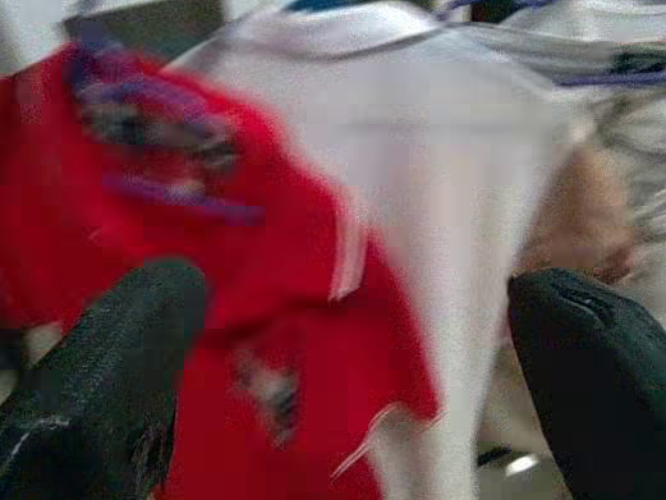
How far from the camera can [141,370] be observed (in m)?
0.072

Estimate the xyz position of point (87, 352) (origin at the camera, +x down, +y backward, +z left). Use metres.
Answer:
(0.013, -0.066, 0.032)

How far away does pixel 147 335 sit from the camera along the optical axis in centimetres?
7.3

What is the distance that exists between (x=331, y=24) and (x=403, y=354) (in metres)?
0.235

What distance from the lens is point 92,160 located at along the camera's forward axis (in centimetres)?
35.3

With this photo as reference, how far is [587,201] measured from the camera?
14.02 inches

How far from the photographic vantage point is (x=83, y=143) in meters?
0.348

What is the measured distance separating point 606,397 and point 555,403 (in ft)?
0.047

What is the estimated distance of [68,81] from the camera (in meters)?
0.329

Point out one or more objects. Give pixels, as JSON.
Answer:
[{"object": "red shirt", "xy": [217, 260]}]

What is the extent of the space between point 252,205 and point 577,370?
26.4cm

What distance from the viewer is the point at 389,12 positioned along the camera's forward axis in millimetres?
331

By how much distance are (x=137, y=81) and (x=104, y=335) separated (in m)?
0.289

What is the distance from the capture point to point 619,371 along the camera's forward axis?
0.071 meters

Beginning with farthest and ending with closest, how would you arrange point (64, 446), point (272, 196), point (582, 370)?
point (272, 196) > point (582, 370) > point (64, 446)

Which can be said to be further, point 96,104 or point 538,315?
point 96,104

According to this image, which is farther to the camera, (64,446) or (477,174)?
(477,174)

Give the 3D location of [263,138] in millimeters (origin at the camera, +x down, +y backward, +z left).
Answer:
(-66, -309, 41)
